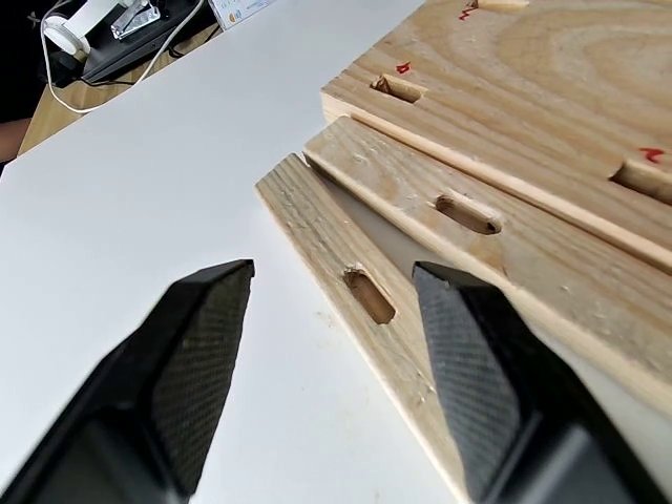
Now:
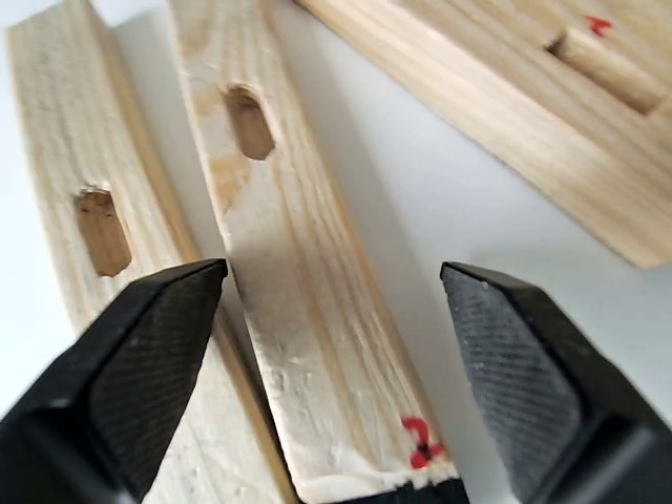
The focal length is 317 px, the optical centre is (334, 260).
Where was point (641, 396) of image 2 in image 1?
on the gripper
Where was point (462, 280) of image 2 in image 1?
on the gripper
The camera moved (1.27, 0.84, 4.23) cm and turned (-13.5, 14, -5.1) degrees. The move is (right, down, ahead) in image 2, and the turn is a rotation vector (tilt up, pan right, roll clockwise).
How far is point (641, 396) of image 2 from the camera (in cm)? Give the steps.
Match in image 1: it moves with the camera, so can't triangulate
Depth by eye: about 5.2 cm
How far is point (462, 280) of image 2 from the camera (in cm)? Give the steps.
Match in image 1: it moves with the camera, so can't triangulate
Depth by eye: about 8.1 cm
